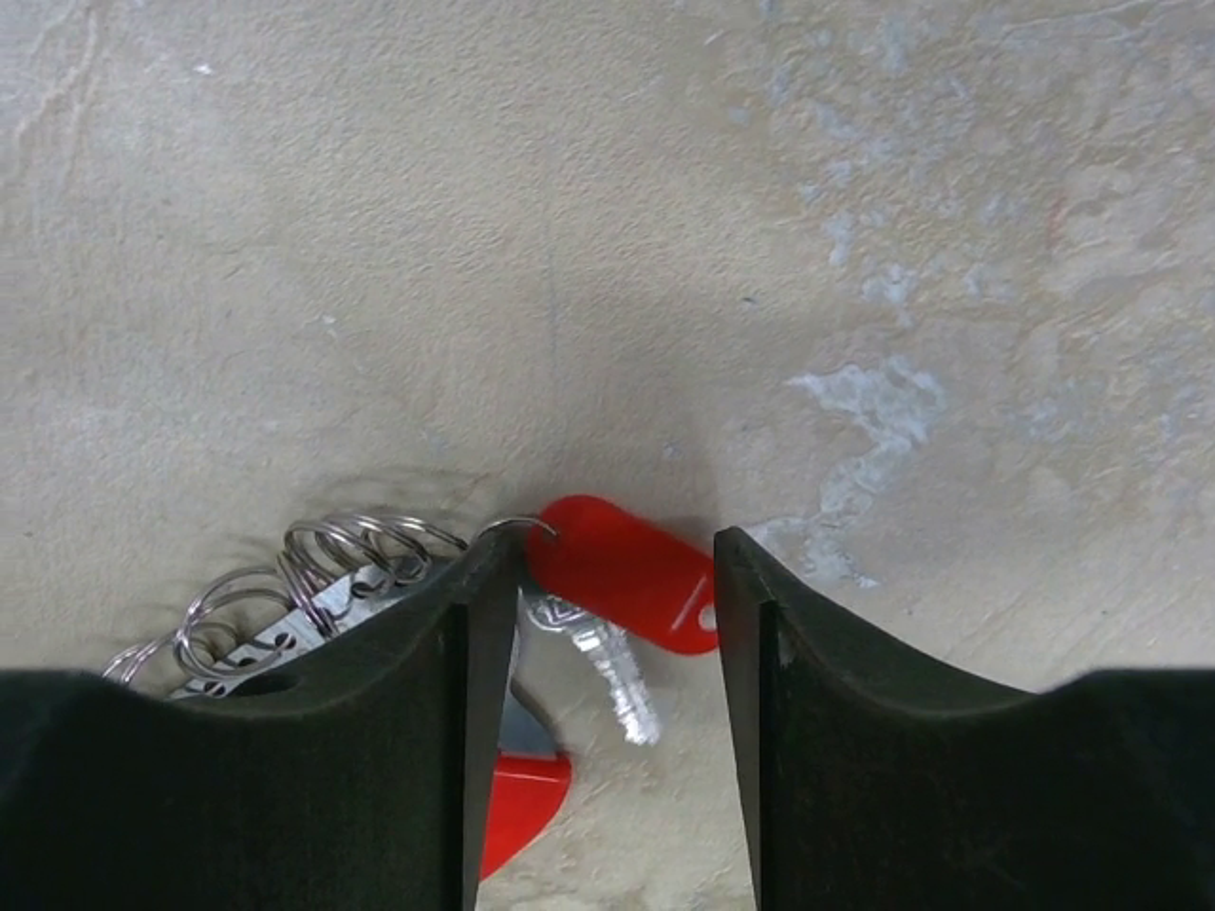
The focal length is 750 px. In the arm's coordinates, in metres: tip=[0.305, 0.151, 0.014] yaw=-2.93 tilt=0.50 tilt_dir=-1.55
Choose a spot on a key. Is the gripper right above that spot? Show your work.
Key: at (617, 570)
Spot straight below the gripper: (614, 543)
Gap right in the image ≈ 0.001 m
Gap up in the image ≈ -0.005 m
Image right, in the arm's axes = (cos(yaw), sin(yaw)) = (cos(-2.93), sin(-2.93)) = (-0.978, -0.210)
Image up, in the arm's axes = (-sin(yaw), cos(yaw)) = (0.210, -0.978)
Move = gap right × image right + gap up × image up = 0.001 × (-0.978, -0.210) + (-0.005) × (0.210, -0.978) = (-0.002, 0.005) m
Goal = tip + move = (0.305, 0.151) + (-0.002, 0.005) = (0.303, 0.156) m
Length of the move = √((-0.002)² + 0.005²) = 0.005 m
Lined up (within 0.02 m)? 0.005 < 0.02, so yes
